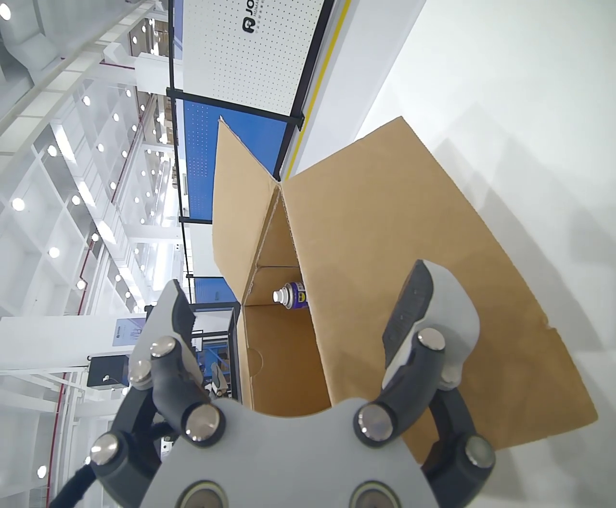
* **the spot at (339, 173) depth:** 19.0cm
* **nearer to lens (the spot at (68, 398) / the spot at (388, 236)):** The spot at (388, 236)
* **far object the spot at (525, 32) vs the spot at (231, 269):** The spot at (231, 269)
